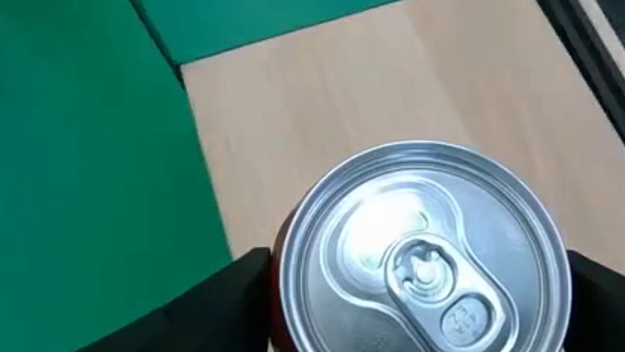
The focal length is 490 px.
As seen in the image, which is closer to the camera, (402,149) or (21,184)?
(402,149)

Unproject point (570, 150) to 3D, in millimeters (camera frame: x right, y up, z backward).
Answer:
(126, 12, -223)

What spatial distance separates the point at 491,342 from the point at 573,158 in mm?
171

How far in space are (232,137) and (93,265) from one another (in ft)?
0.359

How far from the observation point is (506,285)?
0.087m

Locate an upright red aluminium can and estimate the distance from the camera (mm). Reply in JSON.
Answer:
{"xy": [422, 285], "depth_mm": 88}

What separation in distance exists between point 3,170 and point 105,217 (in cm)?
7.1

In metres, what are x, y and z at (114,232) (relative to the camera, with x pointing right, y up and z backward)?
(-0.109, -0.032, -0.282)

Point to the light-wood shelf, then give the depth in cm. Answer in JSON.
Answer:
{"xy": [335, 96], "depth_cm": 24.8}

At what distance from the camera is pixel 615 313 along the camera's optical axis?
7.4 cm

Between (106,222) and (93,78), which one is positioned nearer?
(106,222)

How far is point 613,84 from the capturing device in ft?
0.878

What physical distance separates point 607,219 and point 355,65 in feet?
0.475

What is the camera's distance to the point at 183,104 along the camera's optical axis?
1.019ft

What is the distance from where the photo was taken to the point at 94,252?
10.98 inches

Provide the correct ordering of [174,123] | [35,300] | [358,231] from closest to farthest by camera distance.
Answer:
[358,231]
[35,300]
[174,123]

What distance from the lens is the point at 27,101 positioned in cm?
32.1

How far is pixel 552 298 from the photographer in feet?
0.279

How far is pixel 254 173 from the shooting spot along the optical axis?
9.27 inches
